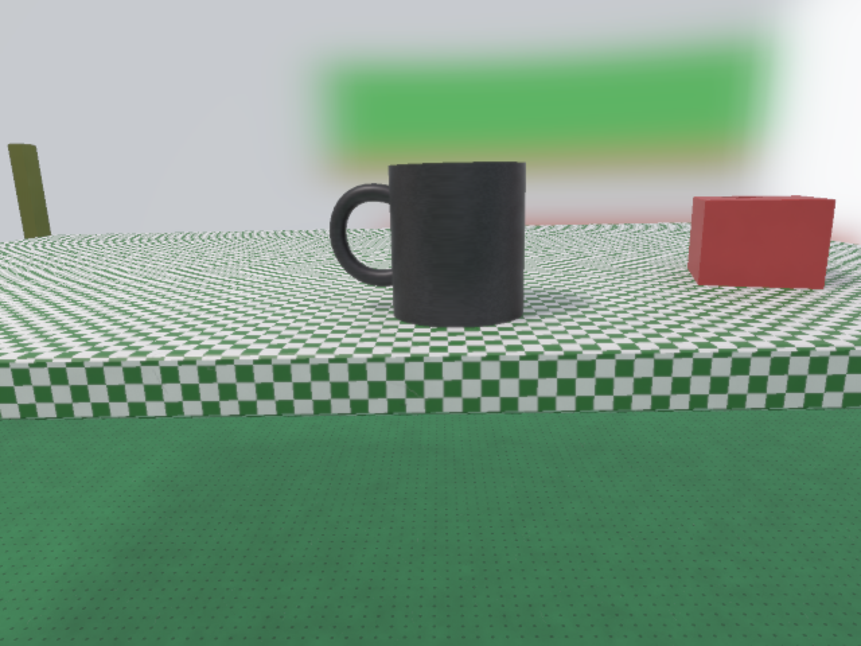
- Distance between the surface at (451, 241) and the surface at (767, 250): 229 mm
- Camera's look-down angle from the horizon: 14 degrees
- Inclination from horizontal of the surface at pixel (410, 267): 90 degrees
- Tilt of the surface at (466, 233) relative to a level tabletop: 90 degrees
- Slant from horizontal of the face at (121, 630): 0 degrees
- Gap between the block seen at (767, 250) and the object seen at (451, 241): 144 mm
